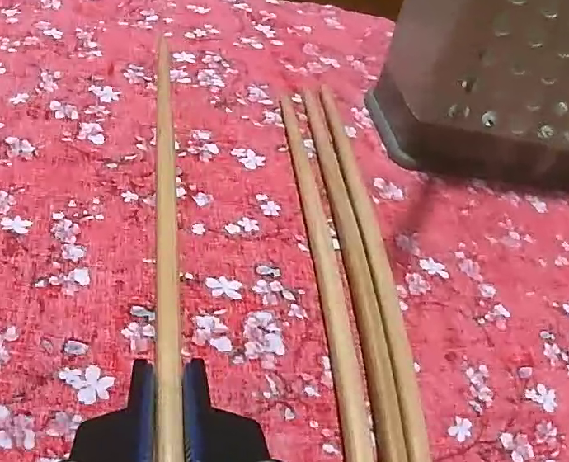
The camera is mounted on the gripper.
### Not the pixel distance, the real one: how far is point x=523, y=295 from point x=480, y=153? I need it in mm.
69

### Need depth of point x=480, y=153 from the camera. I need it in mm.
218

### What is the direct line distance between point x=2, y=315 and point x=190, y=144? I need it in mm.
97

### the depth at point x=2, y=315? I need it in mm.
124

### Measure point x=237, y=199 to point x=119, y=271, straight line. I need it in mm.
52

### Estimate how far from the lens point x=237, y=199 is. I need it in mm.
178

